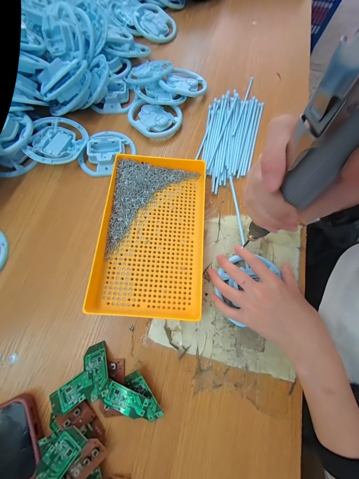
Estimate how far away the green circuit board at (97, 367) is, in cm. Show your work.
Opposite edges: (95, 344), (98, 394)
Real size ≈ 6.4 cm
Size in the image = √((98 − 95)² + (394 − 344)²) = 50 px
Focal length ≈ 190 px
Distance = focal length × real size / size in the image = 190 × 6.4 / 50 = 24.3 cm
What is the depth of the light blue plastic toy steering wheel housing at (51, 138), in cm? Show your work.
Opposite edges: (23, 148), (84, 148)
Real size ≈ 11.1 cm
Size in the image = 84 − 23 = 61 px
Distance = focal length × real size / size in the image = 190 × 11.1 / 61 = 34.6 cm
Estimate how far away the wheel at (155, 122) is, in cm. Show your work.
Opposite edges: (127, 117), (182, 117)
Real size ≈ 10.9 cm
Size in the image = 182 − 127 = 55 px
Distance = focal length × real size / size in the image = 190 × 10.9 / 55 = 37.7 cm
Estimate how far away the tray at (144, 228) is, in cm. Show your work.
Opposite edges: (143, 155), (143, 317)
Real size ≈ 24.9 cm
Size in the image = 317 − 155 = 162 px
Distance = focal length × real size / size in the image = 190 × 24.9 / 162 = 29.2 cm
